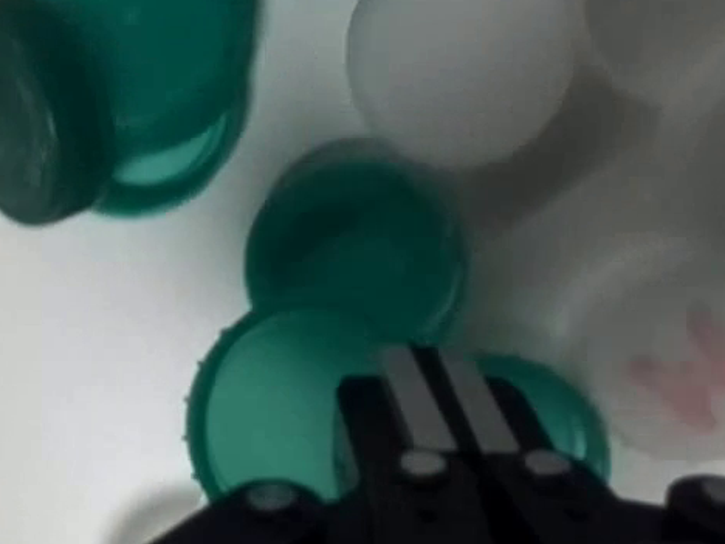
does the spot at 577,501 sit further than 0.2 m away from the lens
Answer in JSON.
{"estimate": false}

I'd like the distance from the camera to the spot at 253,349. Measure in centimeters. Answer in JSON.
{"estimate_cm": 18.3}

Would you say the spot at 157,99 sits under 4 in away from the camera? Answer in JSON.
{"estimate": false}

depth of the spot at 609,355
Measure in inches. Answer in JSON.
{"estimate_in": 8.1}

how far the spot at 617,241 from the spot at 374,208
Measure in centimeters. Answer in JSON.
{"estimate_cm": 4.6}

